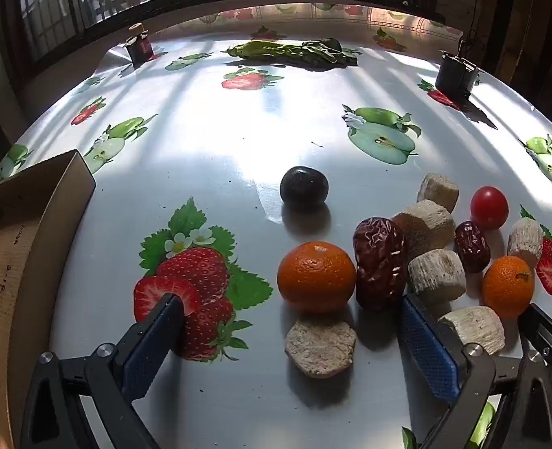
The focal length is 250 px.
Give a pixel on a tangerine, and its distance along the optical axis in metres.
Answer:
(316, 276), 0.092 metres

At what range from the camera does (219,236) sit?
136 millimetres

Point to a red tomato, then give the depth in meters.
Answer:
(489, 207), 0.114 meters

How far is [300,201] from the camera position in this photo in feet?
0.440

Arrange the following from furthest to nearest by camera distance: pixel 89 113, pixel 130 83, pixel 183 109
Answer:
pixel 130 83, pixel 89 113, pixel 183 109

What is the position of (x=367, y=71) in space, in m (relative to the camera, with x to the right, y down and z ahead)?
(0.125, -0.215, 0.285)

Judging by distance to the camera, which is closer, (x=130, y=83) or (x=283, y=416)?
(x=283, y=416)

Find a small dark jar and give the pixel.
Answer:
(139, 44)

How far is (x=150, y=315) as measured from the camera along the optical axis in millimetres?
87

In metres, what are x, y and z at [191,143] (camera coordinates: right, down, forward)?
(-0.070, -0.065, 0.189)

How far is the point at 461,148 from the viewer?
0.181 metres

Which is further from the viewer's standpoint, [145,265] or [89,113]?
[89,113]

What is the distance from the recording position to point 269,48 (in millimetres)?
300

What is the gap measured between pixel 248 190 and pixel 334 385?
0.389 feet

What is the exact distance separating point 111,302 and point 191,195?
8.3 cm

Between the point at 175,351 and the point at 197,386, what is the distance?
0.019m

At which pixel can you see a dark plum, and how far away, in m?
(304, 187), 0.132 m

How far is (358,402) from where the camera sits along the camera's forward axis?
0.083m

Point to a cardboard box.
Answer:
(27, 233)

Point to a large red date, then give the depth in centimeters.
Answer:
(380,264), 9.7 centimeters

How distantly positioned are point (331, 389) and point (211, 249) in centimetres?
9.2

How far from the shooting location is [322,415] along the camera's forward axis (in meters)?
0.081

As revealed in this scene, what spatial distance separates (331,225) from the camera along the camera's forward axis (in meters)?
0.137
